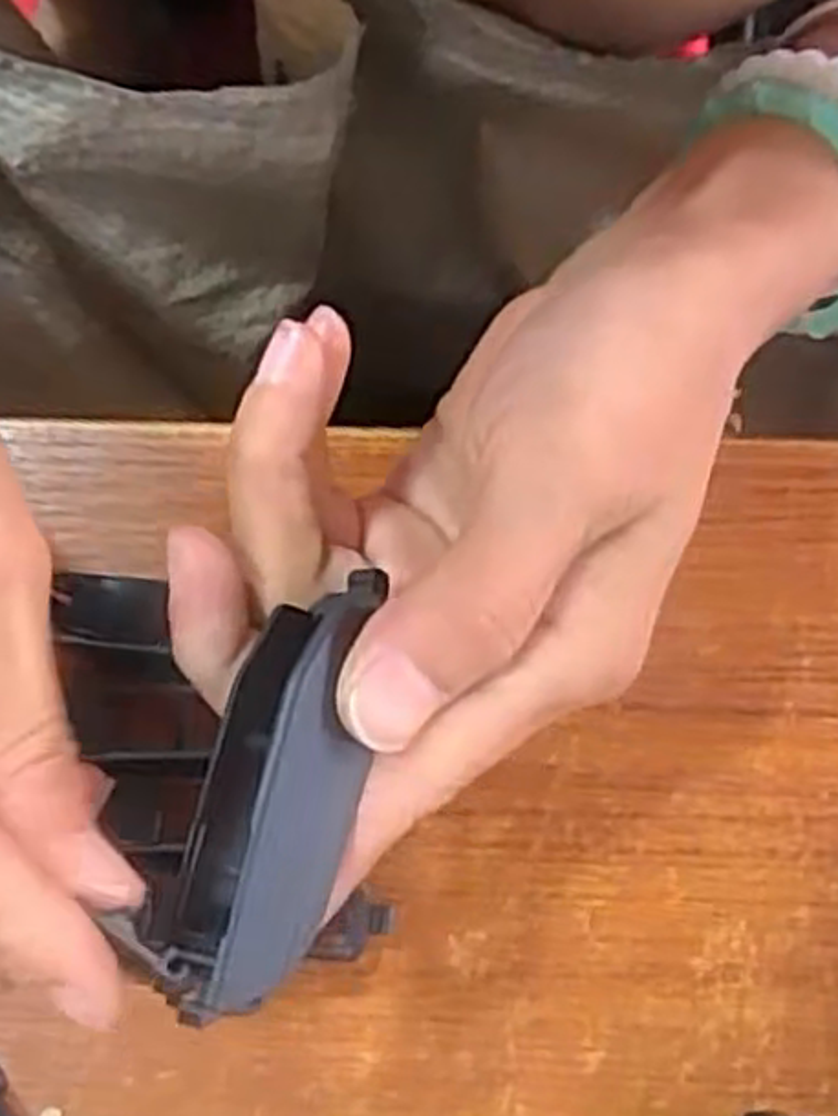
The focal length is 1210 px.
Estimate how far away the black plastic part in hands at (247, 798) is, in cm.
18.3
